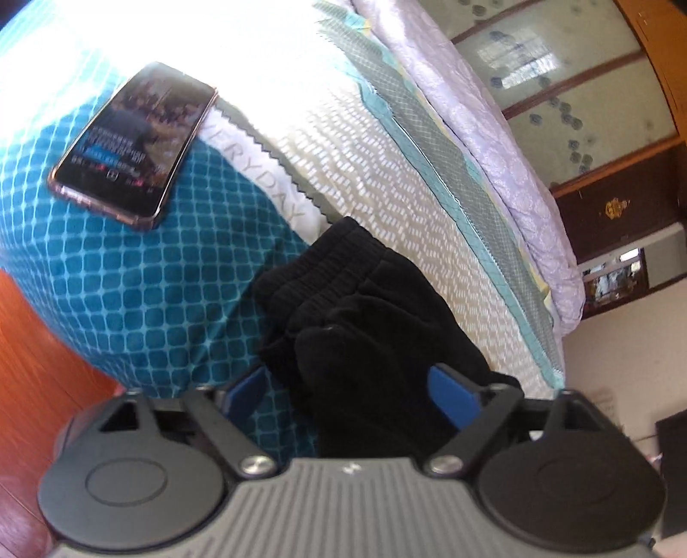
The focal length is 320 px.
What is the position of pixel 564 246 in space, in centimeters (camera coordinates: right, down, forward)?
(95.8, -23.3, 121.9)

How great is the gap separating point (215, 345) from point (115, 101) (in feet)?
0.620

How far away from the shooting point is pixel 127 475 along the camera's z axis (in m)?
0.048

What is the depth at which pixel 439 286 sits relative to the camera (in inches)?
16.53

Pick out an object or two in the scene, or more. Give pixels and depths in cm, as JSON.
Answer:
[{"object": "phone", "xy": [133, 142], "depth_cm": 15.4}, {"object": "bed", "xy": [387, 180], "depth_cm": 41.1}]

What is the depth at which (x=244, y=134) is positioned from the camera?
24.0cm

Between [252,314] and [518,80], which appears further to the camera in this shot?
[518,80]

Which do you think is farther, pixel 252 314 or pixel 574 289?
pixel 574 289

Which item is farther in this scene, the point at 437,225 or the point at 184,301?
the point at 437,225

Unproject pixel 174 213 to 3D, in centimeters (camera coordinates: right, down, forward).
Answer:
(-10.9, -5.1, 17.1)

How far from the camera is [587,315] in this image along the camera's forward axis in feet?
6.904

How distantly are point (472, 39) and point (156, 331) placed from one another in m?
2.558

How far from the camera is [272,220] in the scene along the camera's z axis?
0.764 ft

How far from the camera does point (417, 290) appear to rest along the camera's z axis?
27.6 centimetres

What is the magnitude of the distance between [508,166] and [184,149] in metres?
1.164

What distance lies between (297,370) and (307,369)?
0.083 ft

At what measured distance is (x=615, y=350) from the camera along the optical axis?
5.612 ft

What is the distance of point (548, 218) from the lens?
114.1 cm
